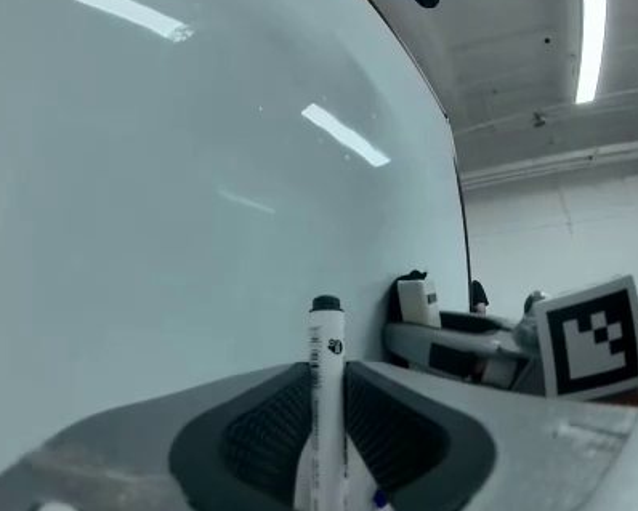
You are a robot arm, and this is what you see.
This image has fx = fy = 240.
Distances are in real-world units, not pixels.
The vector from the point at (x=281, y=53) to the point at (x=300, y=354) has a length of 22 cm.
The depth gap between the point at (x=294, y=204) and the farther point at (x=387, y=108) is 13 cm.
The estimated depth of the point at (x=351, y=266) from the camera is 20 cm.
The camera is separated from the point at (x=281, y=53) by 15 cm.
Going straight from the point at (x=364, y=48) to the point at (x=351, y=266) covers 30 cm.
Of the two, the point at (x=364, y=48) and the point at (x=300, y=354), the one nearest the camera is the point at (x=300, y=354).
In camera coordinates, the point at (x=254, y=21) has a depth of 13 cm.
Measured point to point, the point at (x=254, y=21) and the point at (x=294, y=204) are 15 cm apart.
